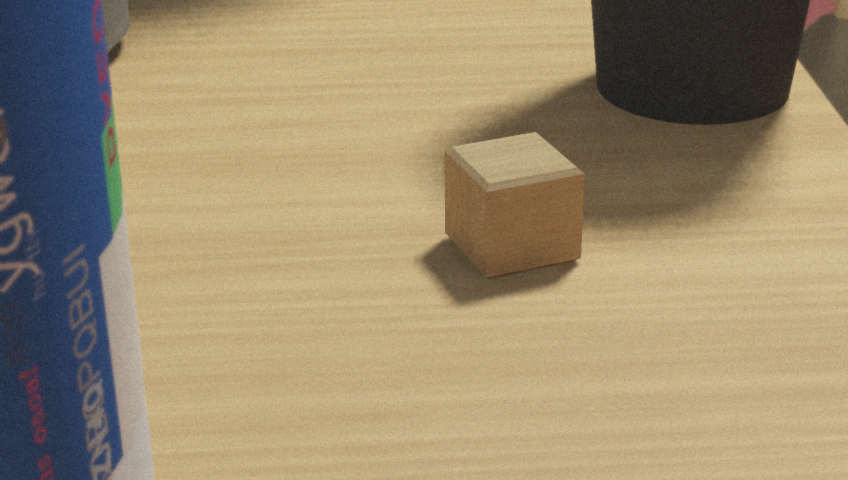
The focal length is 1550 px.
What's the z-distance of the cube at (513, 204) from the camera? Reply in plain English.
Answer:
Seen from the camera, the cube at (513, 204) lies at a depth of 12.3in.
What's the z-distance of the point at (806, 34) from the camera? Reply in plain English.
Answer:
Seen from the camera, the point at (806, 34) lies at a depth of 69.9in.
What's the z-distance of the point at (773, 32) from the camera? Reply in plain English.
Answer:
Seen from the camera, the point at (773, 32) lies at a depth of 14.9in.
What's the z-distance of the point at (61, 343) from the camera? Reply in plain English.
Answer:
Seen from the camera, the point at (61, 343) lies at a depth of 7.0in.
What's the z-distance of the point at (442, 73) from the camera? Reply in plain English.
Answer:
Seen from the camera, the point at (442, 73) lies at a depth of 16.6in.
What's the z-distance of the point at (43, 93) from the camera? Reply in plain English.
Answer:
Seen from the camera, the point at (43, 93) lies at a depth of 6.6in.
